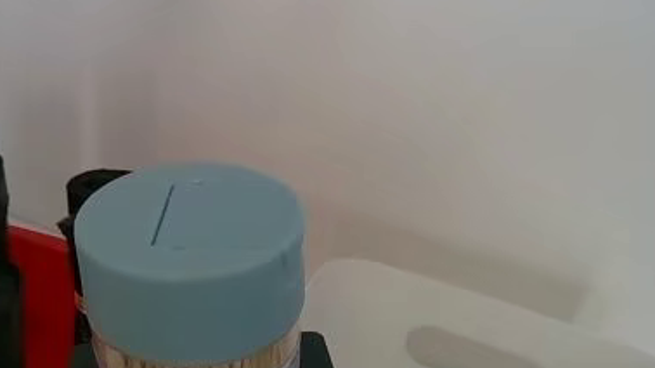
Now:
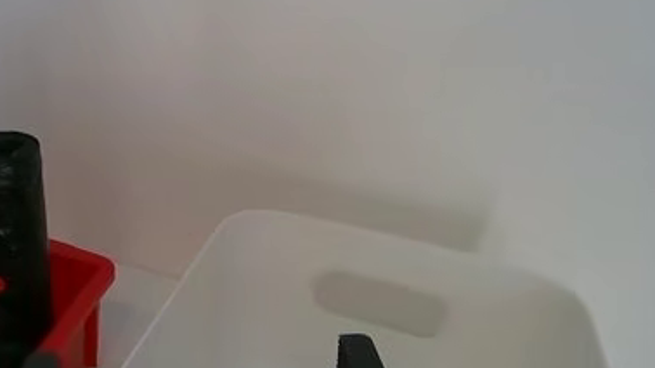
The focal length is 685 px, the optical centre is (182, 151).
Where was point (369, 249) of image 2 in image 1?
[466, 308]
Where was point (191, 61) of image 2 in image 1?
[296, 105]
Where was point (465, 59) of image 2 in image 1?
[578, 124]
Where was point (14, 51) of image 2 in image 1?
[126, 83]
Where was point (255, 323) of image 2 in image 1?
out of view
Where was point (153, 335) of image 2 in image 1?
out of view
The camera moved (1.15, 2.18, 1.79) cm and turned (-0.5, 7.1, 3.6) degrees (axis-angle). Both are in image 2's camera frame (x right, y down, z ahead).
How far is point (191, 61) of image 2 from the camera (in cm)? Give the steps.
In image 1: (296, 105)
Lens distortion: small
Without the rotation = (296, 105) rotated by (0.5, -7.1, -3.6) degrees = (207, 95)
Disparity in y = 95 - 61 = 34 px
Pixels from centre = 95 - 151 = -56 px
Depth = (focal length × move down - pixels from centre × move ahead) / disparity = (685 × 2.18 - (-56) × 1.79) / 34 = (1493.3 - (-100.24)) / 34 = 1593.54 / 34 = 46.9 cm
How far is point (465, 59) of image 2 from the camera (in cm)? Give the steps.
In image 1: (578, 124)
Lens distortion: small
Without the rotation = (578, 124) rotated by (0.5, -7.1, -3.6) degrees = (470, 99)
Disparity in y = 99 - 59 = 40 px
Pixels from centre = 99 - 151 = -52 px
Depth = (focal length × move down - pixels from centre × move ahead) / disparity = (685 × 2.18 - (-52) × 1.79) / 40 = (1493.3 - (-93.08)) / 40 = 1586.38 / 40 = 39.7 cm
